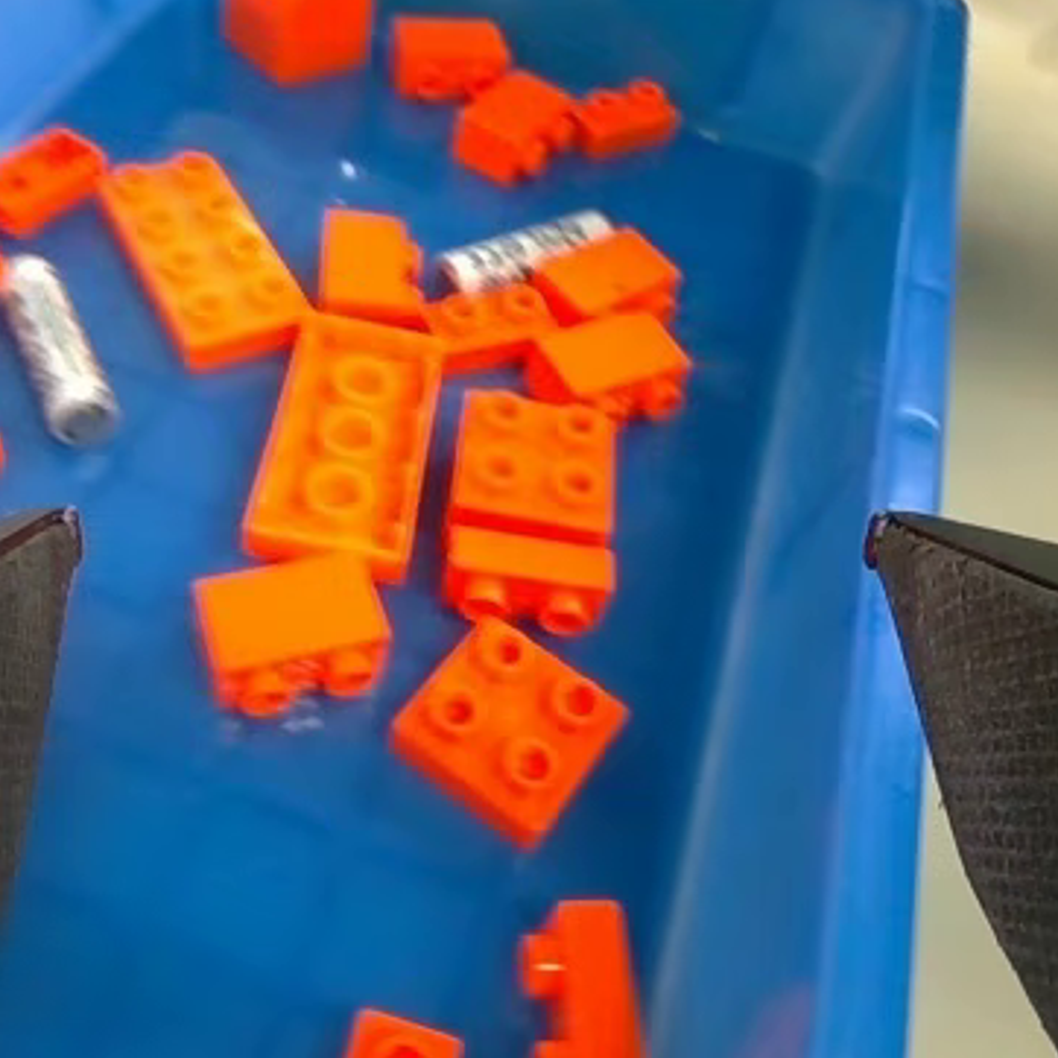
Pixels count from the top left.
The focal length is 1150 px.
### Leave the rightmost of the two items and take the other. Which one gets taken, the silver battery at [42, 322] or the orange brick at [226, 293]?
The silver battery.

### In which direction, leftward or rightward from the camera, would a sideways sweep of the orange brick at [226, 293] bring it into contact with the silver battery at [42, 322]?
Leftward.

